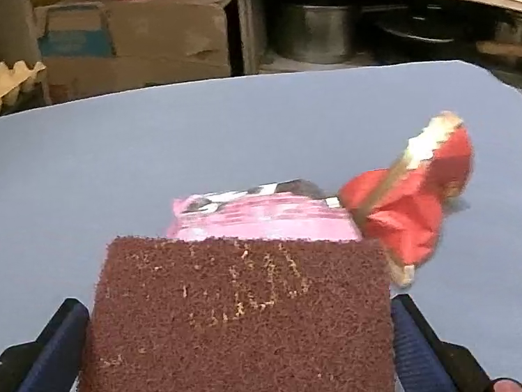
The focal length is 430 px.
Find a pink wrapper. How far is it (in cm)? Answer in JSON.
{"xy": [254, 214], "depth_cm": 20.3}
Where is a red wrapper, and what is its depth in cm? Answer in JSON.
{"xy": [415, 193], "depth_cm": 20.6}
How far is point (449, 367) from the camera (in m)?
0.076
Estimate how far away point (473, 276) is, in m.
0.212
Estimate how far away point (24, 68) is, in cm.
66.8
